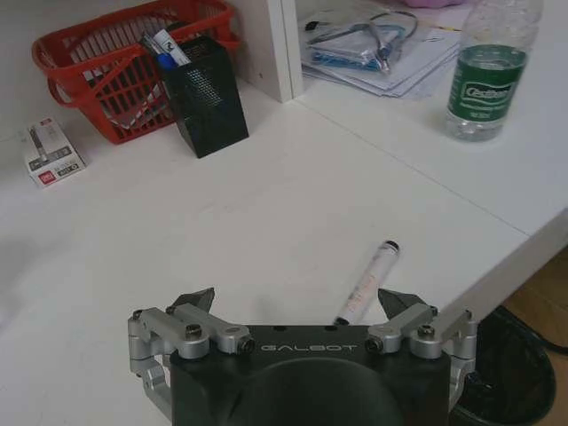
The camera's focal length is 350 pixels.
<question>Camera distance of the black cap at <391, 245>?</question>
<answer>29.4 cm</answer>
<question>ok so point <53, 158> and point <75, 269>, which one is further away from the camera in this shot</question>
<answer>point <53, 158></answer>
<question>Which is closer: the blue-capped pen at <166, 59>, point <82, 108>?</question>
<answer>the blue-capped pen at <166, 59></answer>
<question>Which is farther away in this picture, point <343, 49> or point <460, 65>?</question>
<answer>point <343, 49></answer>
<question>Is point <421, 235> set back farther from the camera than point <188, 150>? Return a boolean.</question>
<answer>false</answer>
